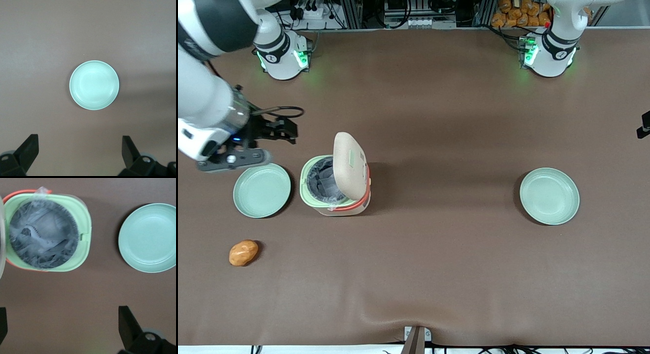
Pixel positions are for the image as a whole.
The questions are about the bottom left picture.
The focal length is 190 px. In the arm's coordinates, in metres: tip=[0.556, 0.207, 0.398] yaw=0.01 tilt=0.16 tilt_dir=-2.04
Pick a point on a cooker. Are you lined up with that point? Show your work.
Cooker: pixel (82, 224)
Going straight down, the gripper lands at: (79, 236)
Gap right in the image ≈ 0.005 m
Gap up in the image ≈ 0.021 m
Image right, in the arm's axes = (cos(yaw), sin(yaw)) = (cos(0.01), sin(0.01)) = (1.000, 0.010)
Image up, in the arm's axes = (-sin(yaw), cos(yaw)) = (-0.010, 1.000)
Move = gap right · image right + gap up · image up = 0.005 · (1.000, 0.010) + 0.021 · (-0.010, 1.000) = (0.005, 0.021) m
New position = tip + move = (0.556, 0.207) + (0.005, 0.021) = (0.561, 0.228) m
Length of the move = √(0.005² + 0.021²) = 0.022 m
Lined up (within 0.02 m)? 0.022 ≥ 0.02, so no
